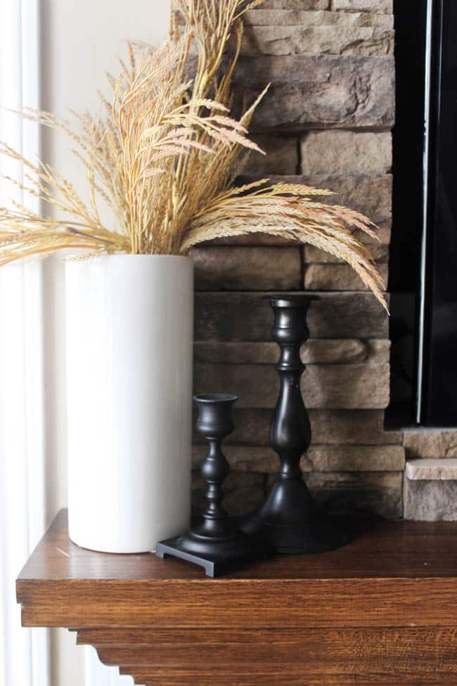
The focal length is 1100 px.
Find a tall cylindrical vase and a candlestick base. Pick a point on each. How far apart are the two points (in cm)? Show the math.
Tall cylindrical vase: at (129, 400), depth ≈ 107.1 cm
Candlestick base: at (216, 551), depth ≈ 104.3 cm
Gap across the image ≈ 16.6 cm
Depth gap = 107.1 - 104.3 = 2.8 cm
Distance = sqrt(gap across the image^2 + depth gap^2) = sqrt(16.6^2 + 2.8^2) = 16.8 cm
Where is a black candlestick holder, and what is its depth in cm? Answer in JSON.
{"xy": [290, 444], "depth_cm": 112.3}
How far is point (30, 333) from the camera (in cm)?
122.3
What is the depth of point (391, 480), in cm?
119.1
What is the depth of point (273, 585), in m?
1.01
